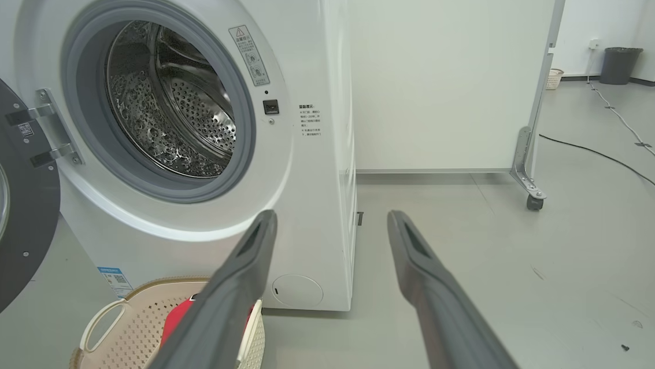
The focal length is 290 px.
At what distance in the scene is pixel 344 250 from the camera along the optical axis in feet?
1.654

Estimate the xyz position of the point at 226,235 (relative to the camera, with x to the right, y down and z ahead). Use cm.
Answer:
(-18.5, 9.4, 51.3)

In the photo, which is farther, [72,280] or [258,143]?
[72,280]

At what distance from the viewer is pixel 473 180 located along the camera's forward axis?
3.626 ft

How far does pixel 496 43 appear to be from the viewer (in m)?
0.821

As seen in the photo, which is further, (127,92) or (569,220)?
(569,220)

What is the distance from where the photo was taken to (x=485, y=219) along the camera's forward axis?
2.894 ft

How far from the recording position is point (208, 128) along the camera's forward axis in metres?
0.820

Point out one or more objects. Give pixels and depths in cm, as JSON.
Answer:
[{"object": "hinge", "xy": [59, 128], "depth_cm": 45.3}]

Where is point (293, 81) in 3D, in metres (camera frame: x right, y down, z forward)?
(-0.044, -0.132, 0.369)

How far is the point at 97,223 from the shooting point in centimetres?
53.7

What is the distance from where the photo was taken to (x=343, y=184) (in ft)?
1.578

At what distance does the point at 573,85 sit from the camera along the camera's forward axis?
2.373m

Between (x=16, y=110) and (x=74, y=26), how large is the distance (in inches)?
6.23

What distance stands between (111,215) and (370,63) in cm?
79.1

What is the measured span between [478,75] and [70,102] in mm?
992

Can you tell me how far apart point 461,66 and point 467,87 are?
0.068 m
